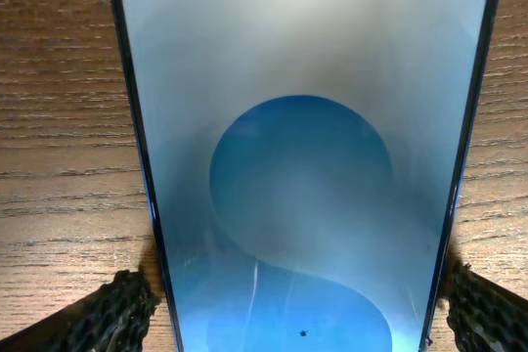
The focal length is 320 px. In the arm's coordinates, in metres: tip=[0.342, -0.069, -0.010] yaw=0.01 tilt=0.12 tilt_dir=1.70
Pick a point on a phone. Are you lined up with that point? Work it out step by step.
Phone: pixel (303, 98)
Spot straight below the gripper: (299, 288)
Gap right in the picture ≈ 0.001 m
Gap up in the picture ≈ 0.056 m
Picture right, in the arm's axes = (cos(yaw), sin(yaw)) = (cos(0.01), sin(0.01)) = (1.000, 0.010)
Picture up, in the arm's axes = (-sin(yaw), cos(yaw)) = (-0.010, 1.000)
Move = gap right × picture right + gap up × picture up = 0.001 × (1.000, 0.010) + 0.056 × (-0.010, 1.000) = (0.000, 0.056) m
Goal = tip + move = (0.342, -0.069) + (0.000, 0.056) = (0.342, -0.013) m
Length of the move = √(0.000² + 0.056²) = 0.056 m
Lined up (within 0.02 m)? 0.056 ≥ 0.02, so no
